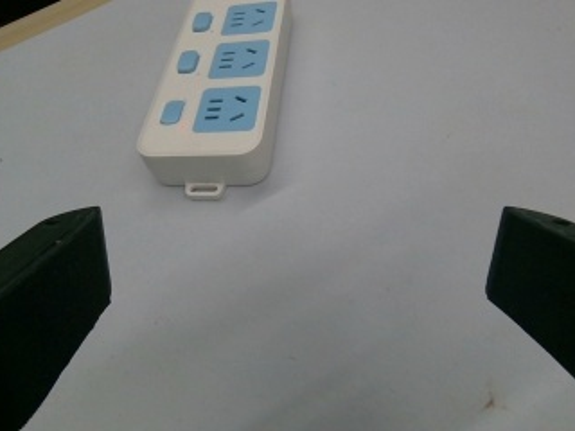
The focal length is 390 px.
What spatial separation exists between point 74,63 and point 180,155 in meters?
0.185

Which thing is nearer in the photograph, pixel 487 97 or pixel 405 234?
pixel 405 234

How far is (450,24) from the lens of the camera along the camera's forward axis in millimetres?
269

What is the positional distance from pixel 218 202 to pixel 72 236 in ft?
0.465

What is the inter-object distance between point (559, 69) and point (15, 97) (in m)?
0.380

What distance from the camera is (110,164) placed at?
0.244 meters

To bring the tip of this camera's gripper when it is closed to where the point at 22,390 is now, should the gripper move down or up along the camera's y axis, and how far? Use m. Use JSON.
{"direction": "down", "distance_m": 0.027}

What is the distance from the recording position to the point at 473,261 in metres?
0.181

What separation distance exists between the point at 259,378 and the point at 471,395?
8.4cm

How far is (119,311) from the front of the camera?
0.191 metres

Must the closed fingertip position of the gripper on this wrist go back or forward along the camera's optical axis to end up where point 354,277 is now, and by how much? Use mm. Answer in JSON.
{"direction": "forward", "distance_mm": 72}

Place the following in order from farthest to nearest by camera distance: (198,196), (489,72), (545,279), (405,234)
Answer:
1. (489,72)
2. (198,196)
3. (405,234)
4. (545,279)

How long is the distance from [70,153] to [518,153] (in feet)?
0.884

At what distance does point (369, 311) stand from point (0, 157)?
0.266 metres

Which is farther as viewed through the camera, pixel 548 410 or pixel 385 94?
pixel 385 94

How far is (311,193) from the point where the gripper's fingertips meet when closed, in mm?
101

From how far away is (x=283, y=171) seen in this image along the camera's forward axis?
22.2 cm

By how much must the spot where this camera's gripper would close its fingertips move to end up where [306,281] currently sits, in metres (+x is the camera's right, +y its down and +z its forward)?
(0.004, 0.029, 0.075)

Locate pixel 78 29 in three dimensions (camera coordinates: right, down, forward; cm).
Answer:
(-18.6, -16.5, 33.6)

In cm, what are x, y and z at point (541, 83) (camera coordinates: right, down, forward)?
(14.6, -7.6, 23.0)

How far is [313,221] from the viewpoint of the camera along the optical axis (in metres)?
0.203

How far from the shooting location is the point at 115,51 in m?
0.310

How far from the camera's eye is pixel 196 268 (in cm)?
19.8

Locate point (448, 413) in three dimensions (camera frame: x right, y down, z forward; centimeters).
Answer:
(6.1, 7.6, 15.1)

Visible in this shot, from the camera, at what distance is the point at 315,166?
221mm

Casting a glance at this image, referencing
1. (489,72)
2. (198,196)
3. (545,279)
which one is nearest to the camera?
(545,279)

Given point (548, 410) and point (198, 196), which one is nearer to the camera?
point (548, 410)
